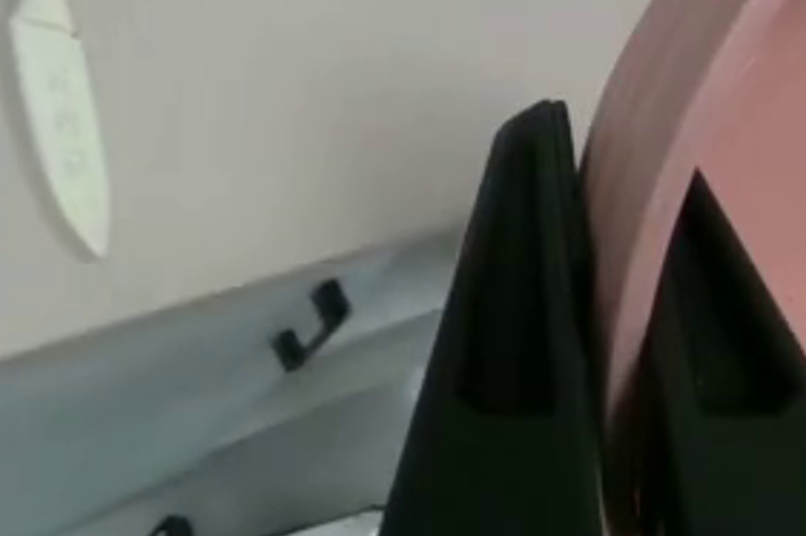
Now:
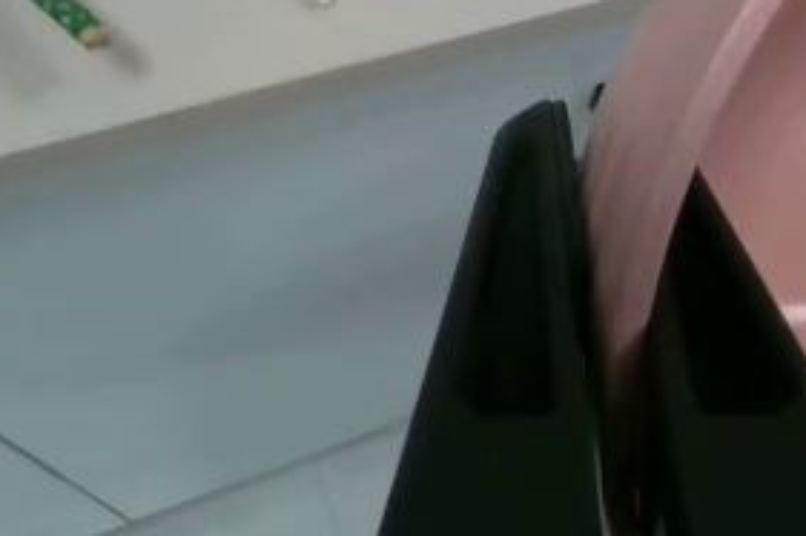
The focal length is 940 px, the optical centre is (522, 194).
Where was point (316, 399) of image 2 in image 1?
out of view
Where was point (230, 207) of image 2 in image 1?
out of view
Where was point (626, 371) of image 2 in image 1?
on the gripper
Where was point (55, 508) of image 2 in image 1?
out of view
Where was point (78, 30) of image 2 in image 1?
out of view
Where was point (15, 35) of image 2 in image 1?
out of view
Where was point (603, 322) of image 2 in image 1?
on the gripper
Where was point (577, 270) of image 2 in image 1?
on the gripper
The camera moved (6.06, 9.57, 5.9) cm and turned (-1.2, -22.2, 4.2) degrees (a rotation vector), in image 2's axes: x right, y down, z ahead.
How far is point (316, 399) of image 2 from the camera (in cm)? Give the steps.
In image 1: out of view, so can't triangulate
Estimated depth ≈ 73.9 cm
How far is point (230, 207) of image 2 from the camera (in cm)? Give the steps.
In image 1: out of view, so can't triangulate
Estimated depth ≈ 41.6 cm
